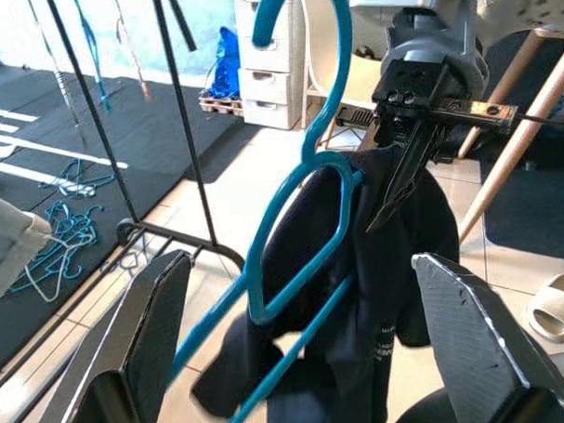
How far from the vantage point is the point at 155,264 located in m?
0.096

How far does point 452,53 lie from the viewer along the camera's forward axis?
21.3cm

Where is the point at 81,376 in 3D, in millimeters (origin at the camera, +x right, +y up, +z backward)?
(-35, -29, -65)

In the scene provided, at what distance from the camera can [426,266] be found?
0.103 m

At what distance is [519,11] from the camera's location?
27.4cm

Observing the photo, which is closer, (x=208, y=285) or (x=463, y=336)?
(x=463, y=336)

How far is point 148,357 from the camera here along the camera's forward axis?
0.238 ft

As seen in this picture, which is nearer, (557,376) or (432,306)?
(557,376)

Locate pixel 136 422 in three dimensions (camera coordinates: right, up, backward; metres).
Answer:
(-0.027, -0.040, -0.070)

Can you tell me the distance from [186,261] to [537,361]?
0.264 ft

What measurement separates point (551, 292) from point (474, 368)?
1163 millimetres

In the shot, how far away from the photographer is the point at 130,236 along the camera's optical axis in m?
1.169

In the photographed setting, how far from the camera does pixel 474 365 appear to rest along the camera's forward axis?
0.253ft

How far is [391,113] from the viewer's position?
0.749ft

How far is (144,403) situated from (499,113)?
0.195 m

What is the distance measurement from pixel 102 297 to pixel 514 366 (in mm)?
1116

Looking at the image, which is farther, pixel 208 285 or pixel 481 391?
pixel 208 285

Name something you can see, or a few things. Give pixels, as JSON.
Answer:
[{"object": "hanger", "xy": [300, 232]}]
